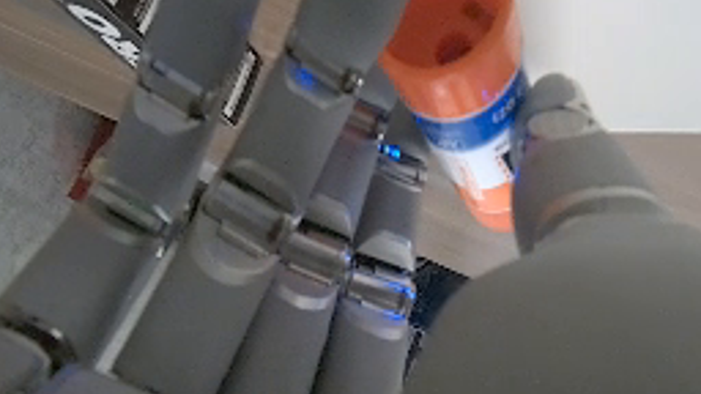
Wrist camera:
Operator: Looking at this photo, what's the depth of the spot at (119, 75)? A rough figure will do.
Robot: 0.54 m or so.
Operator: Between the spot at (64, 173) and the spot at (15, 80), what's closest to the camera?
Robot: That would be the spot at (15, 80).
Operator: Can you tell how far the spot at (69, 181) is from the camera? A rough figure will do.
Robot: Close to 1.06 m.
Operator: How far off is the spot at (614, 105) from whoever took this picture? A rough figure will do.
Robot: 0.21 m from the camera.
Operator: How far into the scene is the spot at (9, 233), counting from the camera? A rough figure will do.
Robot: Approximately 0.94 m.
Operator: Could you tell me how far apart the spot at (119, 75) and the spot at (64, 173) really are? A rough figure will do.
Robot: It's about 0.57 m.
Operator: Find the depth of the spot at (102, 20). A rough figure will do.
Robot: 0.29 m, roughly.
